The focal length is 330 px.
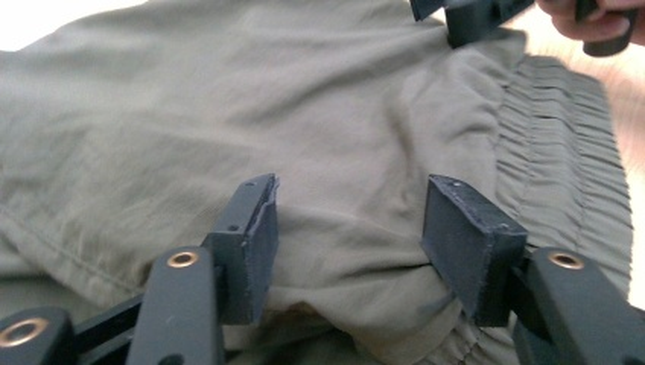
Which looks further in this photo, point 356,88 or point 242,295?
point 356,88

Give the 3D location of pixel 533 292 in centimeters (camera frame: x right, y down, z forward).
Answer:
(3.9, 2.1, 6.1)

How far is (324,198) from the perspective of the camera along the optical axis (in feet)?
0.494

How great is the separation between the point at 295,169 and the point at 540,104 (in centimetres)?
15.0

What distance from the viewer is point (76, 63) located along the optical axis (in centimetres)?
18.2

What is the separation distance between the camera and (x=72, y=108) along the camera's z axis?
164 mm

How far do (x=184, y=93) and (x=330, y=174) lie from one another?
9.3 centimetres

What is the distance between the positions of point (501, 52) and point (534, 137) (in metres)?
0.071

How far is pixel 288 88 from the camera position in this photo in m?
0.187

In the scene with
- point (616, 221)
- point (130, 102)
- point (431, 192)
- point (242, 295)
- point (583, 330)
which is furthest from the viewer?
point (130, 102)

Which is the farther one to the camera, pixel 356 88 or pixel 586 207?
pixel 356 88

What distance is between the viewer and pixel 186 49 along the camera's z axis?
0.199m

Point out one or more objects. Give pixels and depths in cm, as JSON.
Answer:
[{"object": "gathered waistband", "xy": [563, 137], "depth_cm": 17.5}]

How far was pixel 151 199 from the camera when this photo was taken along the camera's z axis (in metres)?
0.132

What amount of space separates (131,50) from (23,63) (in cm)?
5.5

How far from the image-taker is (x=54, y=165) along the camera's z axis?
14.5 cm

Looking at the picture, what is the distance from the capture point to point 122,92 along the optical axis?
0.175 metres

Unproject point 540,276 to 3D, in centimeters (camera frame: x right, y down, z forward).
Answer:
(4.0, 1.7, 6.0)
